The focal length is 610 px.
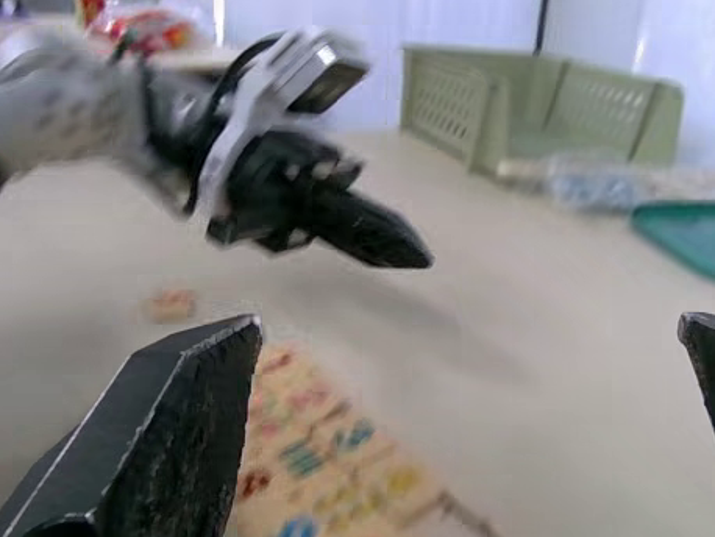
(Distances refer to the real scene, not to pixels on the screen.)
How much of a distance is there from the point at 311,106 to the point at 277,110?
0.058 ft

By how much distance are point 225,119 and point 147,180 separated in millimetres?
69

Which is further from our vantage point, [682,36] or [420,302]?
[682,36]

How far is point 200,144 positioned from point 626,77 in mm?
651

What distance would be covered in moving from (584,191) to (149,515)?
23.60 inches

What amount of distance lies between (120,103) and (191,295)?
0.15m

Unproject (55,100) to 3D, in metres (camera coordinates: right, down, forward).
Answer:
(-0.147, -0.082, 0.312)

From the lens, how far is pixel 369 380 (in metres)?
0.35

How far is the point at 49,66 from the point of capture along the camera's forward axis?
1.024ft

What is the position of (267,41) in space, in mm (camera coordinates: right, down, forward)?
(-45, -116, 318)

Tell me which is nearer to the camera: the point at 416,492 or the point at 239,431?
the point at 239,431

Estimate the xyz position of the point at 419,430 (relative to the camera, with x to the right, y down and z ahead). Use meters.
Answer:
(0.032, 0.084, 0.312)

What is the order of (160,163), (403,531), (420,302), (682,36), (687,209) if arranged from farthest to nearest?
1. (682,36)
2. (687,209)
3. (420,302)
4. (160,163)
5. (403,531)

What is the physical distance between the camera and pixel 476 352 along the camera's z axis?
0.38m

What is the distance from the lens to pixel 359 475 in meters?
0.28

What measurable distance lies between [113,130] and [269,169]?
89mm

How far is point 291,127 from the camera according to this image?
32.9 centimetres

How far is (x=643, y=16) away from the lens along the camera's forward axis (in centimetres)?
82.2

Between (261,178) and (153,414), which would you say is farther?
(261,178)

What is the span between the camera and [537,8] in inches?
39.92

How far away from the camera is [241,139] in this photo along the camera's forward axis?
31.3 cm

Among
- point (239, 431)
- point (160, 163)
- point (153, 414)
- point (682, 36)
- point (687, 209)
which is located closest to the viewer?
point (153, 414)

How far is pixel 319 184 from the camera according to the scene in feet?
1.05
